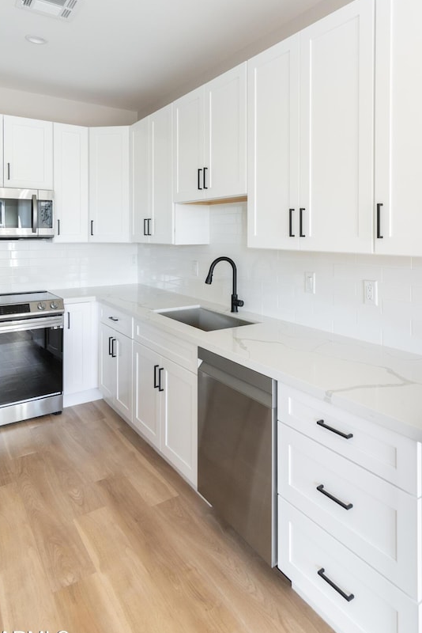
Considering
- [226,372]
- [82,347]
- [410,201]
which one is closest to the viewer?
[410,201]

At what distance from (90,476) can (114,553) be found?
66 cm

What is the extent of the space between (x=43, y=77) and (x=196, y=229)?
5.64 ft

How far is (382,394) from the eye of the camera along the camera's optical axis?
1.38m

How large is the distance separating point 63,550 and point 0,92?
3414 millimetres

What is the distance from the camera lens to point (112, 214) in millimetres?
3571

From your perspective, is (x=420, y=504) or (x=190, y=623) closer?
(x=420, y=504)

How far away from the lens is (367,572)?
4.45 feet

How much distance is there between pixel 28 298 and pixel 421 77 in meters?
2.94

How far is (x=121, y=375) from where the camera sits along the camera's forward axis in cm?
311

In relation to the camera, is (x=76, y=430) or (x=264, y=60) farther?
(x=76, y=430)

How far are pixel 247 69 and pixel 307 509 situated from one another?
205 centimetres

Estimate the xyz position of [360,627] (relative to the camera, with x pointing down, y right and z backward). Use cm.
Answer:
(99, 48, -141)

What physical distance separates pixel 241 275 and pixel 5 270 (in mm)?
2054

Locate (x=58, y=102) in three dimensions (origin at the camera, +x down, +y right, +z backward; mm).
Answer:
(-1925, -1376, -3604)

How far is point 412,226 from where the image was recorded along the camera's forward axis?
1.46 metres

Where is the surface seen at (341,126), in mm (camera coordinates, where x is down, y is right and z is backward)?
(-766, 525, -1660)

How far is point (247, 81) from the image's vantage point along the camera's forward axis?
6.89 feet

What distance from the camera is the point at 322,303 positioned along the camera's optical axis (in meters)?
2.22

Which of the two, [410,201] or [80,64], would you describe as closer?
[410,201]

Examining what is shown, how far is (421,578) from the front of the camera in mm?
1211

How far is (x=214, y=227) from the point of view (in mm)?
2973

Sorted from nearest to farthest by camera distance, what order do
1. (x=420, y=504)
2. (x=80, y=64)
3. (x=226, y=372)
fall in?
(x=420, y=504) < (x=226, y=372) < (x=80, y=64)
